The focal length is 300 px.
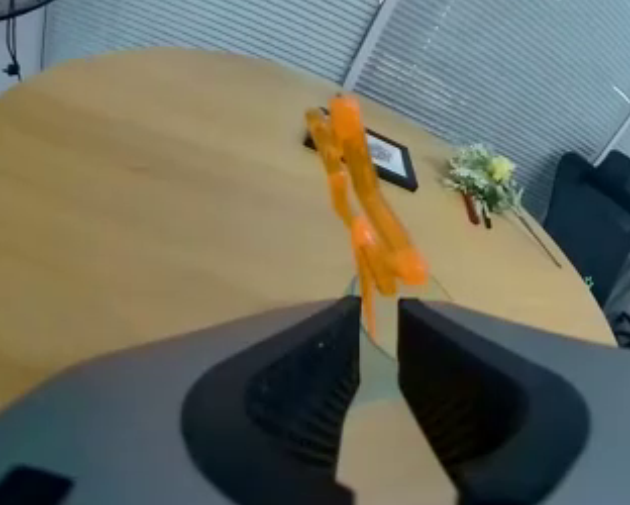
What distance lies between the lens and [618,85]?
0.655 m

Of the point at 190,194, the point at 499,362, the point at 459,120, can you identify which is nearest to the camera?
the point at 499,362

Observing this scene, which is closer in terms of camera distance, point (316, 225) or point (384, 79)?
point (316, 225)

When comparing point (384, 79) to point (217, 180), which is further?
point (384, 79)

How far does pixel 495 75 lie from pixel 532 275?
26.60 inches

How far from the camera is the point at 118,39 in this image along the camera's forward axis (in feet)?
2.449

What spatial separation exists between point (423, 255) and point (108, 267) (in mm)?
339

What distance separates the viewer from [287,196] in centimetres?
36.4

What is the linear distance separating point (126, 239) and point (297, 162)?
0.806 ft

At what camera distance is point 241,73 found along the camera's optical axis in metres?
0.540

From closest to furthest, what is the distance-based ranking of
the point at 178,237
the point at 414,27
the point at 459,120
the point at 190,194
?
1. the point at 178,237
2. the point at 190,194
3. the point at 414,27
4. the point at 459,120

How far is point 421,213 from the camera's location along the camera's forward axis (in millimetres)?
457

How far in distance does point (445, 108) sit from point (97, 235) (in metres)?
0.944

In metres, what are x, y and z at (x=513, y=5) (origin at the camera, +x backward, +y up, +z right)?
(-0.555, 0.684, 0.562)

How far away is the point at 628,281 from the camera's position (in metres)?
1.452

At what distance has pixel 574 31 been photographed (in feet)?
1.844

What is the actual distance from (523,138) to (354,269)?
0.966m

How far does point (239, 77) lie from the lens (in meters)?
0.527

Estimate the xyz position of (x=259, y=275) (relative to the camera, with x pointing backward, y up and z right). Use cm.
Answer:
(-28.1, -2.1, -4.9)

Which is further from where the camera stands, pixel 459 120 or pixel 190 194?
pixel 459 120

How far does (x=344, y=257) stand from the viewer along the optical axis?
1.105 ft

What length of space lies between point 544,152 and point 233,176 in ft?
3.705

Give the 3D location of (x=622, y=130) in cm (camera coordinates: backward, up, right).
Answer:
(-76.9, 39.8, 121.9)
